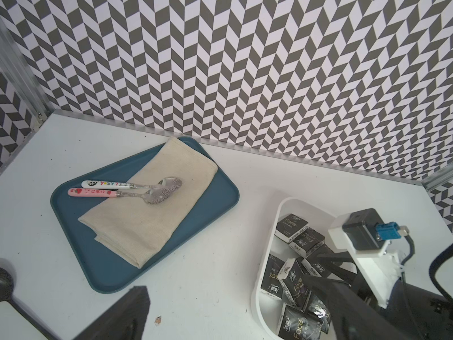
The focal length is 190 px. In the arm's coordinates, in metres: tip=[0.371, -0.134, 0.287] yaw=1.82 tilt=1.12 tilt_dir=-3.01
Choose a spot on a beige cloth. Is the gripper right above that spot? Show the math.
Beige cloth: pixel (134, 227)
Where the gripper would land: (181, 313)
Gap right in the picture ≈ -0.104 m
Gap up in the picture ≈ 0.124 m
Picture right, in the arm's axes = (cos(yaw), sin(yaw)) = (cos(1.82), sin(1.82)) = (-0.247, 0.969)
Picture up, in the arm's axes = (-sin(yaw), cos(yaw)) = (-0.969, -0.247)
Move = gap right × picture right + gap up × picture up = -0.104 × (-0.247, 0.969) + 0.124 × (-0.969, -0.247) = (-0.094, -0.131) m
Target = tip + move = (0.371, -0.134) + (-0.094, -0.131) = (0.277, -0.265) m
Length of the move = √((-0.094)² + (-0.131)²) = 0.161 m
Lined up (within 0.02 m)? 0.161 ≥ 0.02, so no
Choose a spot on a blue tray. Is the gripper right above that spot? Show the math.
Blue tray: pixel (109, 273)
Where the gripper would land: (181, 313)
Gap right in the picture ≈ -0.126 m
Gap up in the picture ≈ 0.052 m
Picture right, in the arm's axes = (cos(yaw), sin(yaw)) = (cos(1.82), sin(1.82)) = (-0.247, 0.969)
Picture up, in the arm's axes = (-sin(yaw), cos(yaw)) = (-0.969, -0.247)
Move = gap right × picture right + gap up × picture up = -0.126 × (-0.247, 0.969) + 0.052 × (-0.969, -0.247) = (-0.019, -0.135) m
Target = tip + move = (0.371, -0.134) + (-0.019, -0.135) = (0.352, -0.269) m
Length of the move = √((-0.019)² + (-0.135)²) = 0.136 m
Lined up (within 0.02 m)? 0.136 ≥ 0.02, so no
